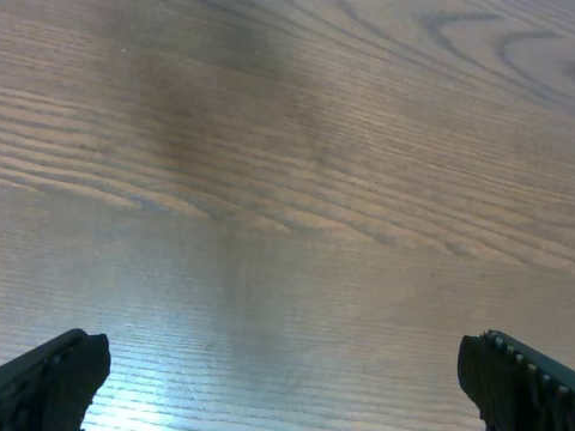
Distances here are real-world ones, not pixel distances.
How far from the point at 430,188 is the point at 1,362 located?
40.9cm

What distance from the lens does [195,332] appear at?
1.090 ft

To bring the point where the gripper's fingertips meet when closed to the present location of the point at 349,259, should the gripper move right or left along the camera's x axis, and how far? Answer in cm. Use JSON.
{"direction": "right", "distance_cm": 6.0}

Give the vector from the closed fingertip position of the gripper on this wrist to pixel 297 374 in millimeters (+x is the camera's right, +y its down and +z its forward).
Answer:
(10, 109, 255)

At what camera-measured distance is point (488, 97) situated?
436mm

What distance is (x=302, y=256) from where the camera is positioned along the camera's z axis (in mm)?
363

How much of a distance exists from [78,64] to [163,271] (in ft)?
0.630

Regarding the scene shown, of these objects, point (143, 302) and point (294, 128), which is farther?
point (294, 128)

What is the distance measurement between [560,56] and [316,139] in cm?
33.9

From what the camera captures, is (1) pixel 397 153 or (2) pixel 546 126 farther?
(2) pixel 546 126

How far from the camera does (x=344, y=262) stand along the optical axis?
14.66 inches

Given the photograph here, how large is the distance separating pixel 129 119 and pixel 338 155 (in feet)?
0.636

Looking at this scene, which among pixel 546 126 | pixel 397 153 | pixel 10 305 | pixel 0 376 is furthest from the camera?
pixel 546 126

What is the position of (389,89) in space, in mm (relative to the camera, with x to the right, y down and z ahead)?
(107, -132, 405)

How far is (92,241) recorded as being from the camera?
1.047ft

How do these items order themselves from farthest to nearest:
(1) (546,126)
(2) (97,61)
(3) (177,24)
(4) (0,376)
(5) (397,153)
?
1. (1) (546,126)
2. (5) (397,153)
3. (3) (177,24)
4. (2) (97,61)
5. (4) (0,376)

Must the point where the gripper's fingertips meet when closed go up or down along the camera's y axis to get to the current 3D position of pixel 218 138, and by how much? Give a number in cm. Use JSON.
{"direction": "up", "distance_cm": 10.4}

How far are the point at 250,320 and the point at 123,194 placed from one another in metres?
0.154

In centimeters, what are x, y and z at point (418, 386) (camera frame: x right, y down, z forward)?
(12.8, 16.7, 37.9)

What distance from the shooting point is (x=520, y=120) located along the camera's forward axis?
44.5 cm

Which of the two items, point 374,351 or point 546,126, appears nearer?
point 374,351

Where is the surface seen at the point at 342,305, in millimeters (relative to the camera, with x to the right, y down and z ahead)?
(51, 85, 367)

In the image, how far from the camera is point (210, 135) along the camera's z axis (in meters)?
0.353

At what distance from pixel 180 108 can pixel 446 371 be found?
36.2cm

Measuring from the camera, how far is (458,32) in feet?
1.429

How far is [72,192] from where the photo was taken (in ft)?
1.047

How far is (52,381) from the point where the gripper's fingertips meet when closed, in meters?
0.050
